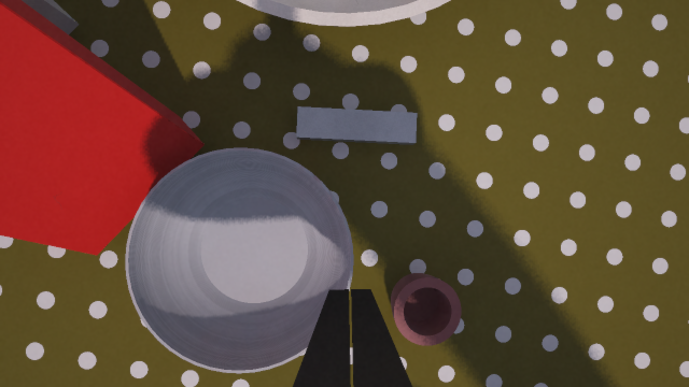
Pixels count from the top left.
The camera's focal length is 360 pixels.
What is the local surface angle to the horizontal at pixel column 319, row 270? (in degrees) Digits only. 43
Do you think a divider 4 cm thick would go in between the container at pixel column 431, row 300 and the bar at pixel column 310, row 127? yes
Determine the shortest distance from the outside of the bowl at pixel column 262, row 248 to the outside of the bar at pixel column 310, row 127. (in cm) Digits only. 2
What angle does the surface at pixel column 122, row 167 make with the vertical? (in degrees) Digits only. 30
